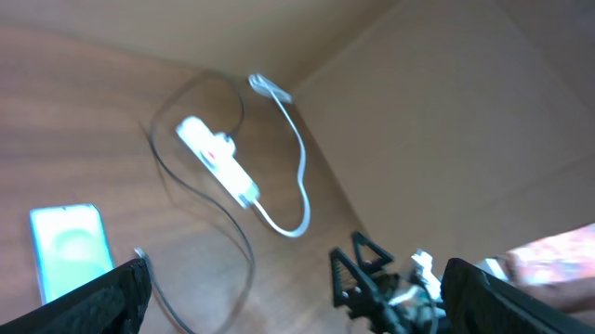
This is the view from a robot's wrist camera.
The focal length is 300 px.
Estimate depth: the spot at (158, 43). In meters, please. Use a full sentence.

The spot at (158, 43) sits 0.628 m from the camera.

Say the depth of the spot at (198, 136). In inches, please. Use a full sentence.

The spot at (198, 136) sits 23.1 in from the camera.

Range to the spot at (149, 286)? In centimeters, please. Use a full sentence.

Looking through the camera, the spot at (149, 286) is about 9.5 cm away.

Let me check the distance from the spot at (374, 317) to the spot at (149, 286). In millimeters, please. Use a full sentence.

The actual distance between the spot at (374, 317) and the spot at (149, 286) is close to 401 mm.

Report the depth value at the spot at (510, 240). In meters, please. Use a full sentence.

The camera is separated from the spot at (510, 240) by 0.809 m.

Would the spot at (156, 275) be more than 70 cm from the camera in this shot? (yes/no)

No.

